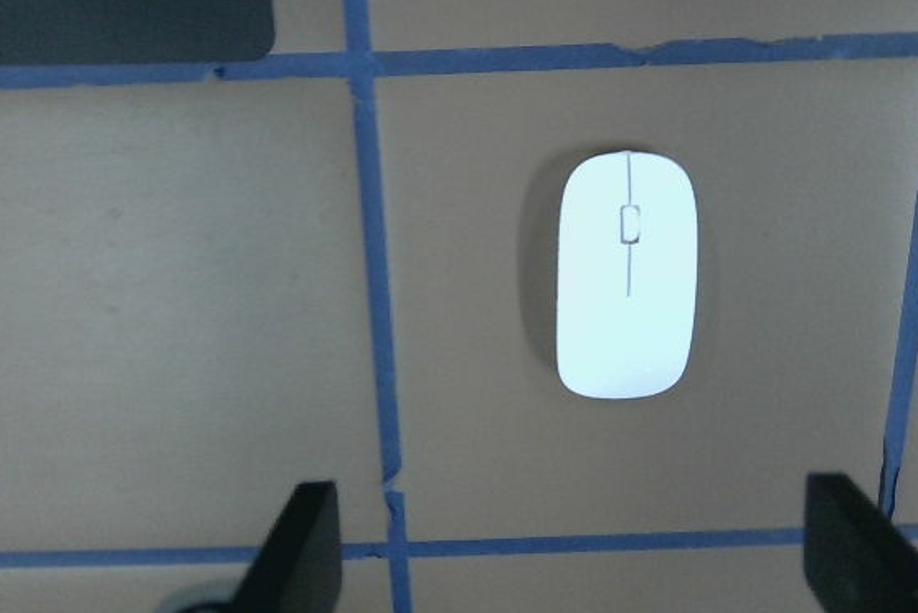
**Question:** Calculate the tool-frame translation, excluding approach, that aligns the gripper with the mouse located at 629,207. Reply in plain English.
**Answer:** The sideways and vertical offset from the gripper's axis to the mouse located at 629,207 is 0.038 meters to the right and 0.043 meters up.

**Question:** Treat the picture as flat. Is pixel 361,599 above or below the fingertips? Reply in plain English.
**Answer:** In the picture, pixel 361,599 is below the fingertips.

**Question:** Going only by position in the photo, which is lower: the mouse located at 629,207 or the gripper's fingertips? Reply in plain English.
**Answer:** The gripper's fingertips are lower in the photo.

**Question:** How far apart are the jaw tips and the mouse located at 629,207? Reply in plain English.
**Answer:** The Euclidean distance from the gripper fingertips to the mouse located at 629,207 is 0.176 meters.

